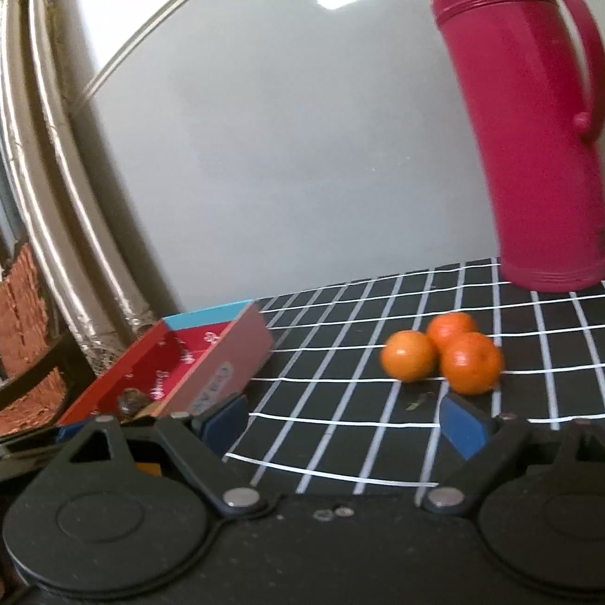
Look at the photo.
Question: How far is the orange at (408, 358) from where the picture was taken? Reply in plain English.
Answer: Measured from the camera, the orange at (408, 358) is 243 millimetres away.

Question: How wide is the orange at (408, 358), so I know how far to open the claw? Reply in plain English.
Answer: The breadth of the orange at (408, 358) is about 40 millimetres.

